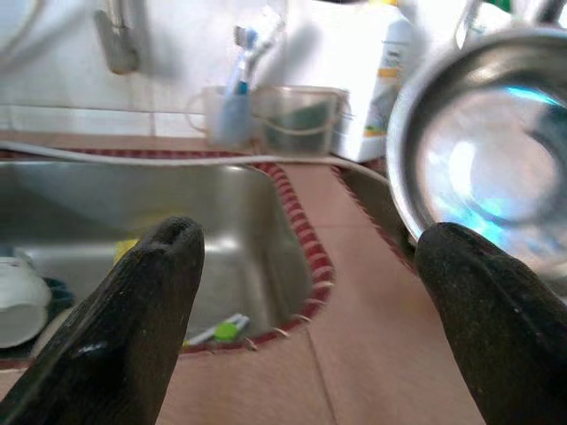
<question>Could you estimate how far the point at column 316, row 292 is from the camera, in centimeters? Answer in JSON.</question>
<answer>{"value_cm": 26.4}</answer>
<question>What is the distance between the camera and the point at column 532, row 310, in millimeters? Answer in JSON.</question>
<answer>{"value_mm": 63}</answer>
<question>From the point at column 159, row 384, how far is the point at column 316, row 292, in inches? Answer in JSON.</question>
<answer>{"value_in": 7.9}</answer>
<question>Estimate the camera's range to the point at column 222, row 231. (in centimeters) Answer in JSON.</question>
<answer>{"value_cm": 52.9}</answer>
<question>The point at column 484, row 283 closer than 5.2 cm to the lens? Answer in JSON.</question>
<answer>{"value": false}</answer>
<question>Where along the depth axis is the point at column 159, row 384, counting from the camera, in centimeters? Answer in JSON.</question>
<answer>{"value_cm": 7.1}</answer>
